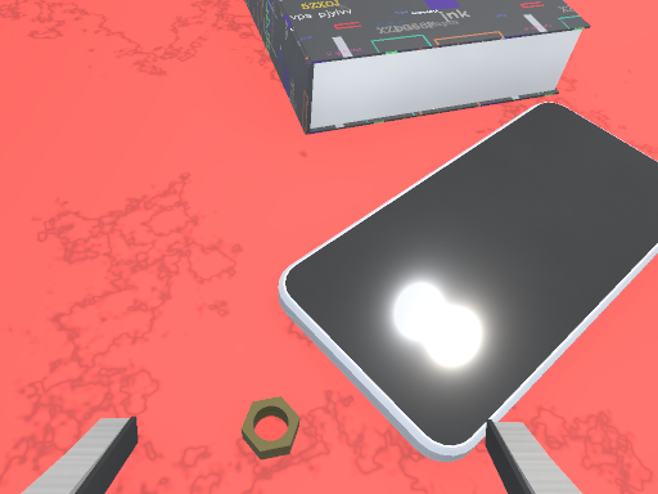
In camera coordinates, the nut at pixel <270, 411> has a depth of 0.143 meters.
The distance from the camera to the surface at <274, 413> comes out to 0.144 meters.
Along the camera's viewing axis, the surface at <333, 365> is 0.156 meters out.
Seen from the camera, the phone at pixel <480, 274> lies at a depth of 0.169 meters.
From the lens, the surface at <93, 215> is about 0.183 meters away.
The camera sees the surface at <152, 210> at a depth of 0.187 meters.
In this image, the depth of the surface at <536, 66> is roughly 0.231 meters.
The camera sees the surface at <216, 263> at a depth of 0.175 meters.
